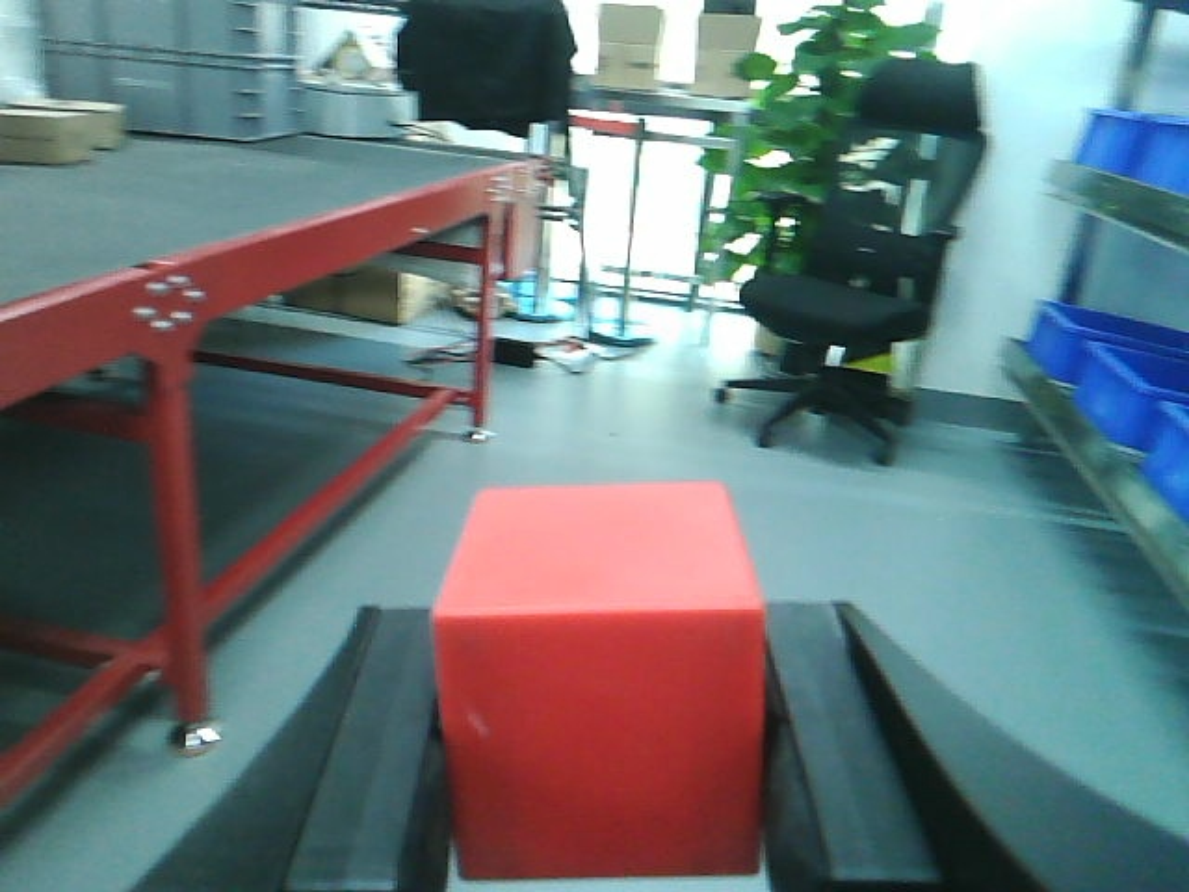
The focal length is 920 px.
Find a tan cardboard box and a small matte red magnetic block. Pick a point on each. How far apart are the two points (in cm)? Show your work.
Tan cardboard box: at (34, 134), depth: about 187.6 cm
Small matte red magnetic block: at (601, 608), depth: about 8.7 cm
Offset across the image: about 128.1 cm
Depth offset = 187.6 - 8.7 = 178.9 cm
Total distance = sqrt(offset across the image^2 + depth offset^2) = sqrt(128.1^2 + 178.9^2) = 220.0 cm
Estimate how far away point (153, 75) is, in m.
2.435
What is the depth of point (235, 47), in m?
2.405
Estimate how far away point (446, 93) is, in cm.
271.6
